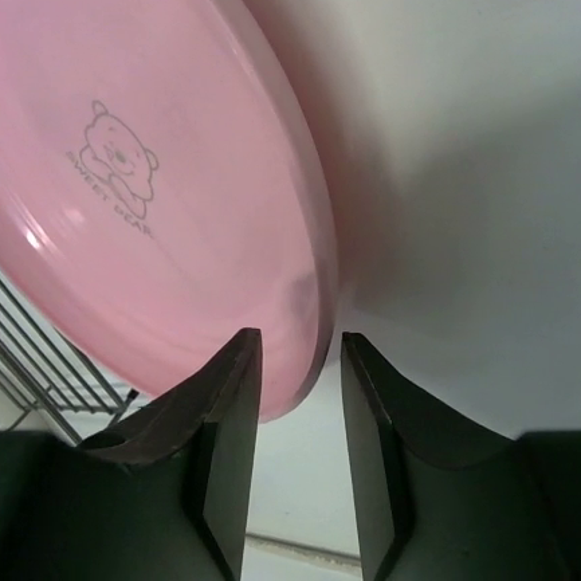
The gripper tips — how far from the dish rack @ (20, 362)? (in cm)

34.8 cm

Give me the fingertip distance to the pink plate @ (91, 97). (in cm)

9.6 cm

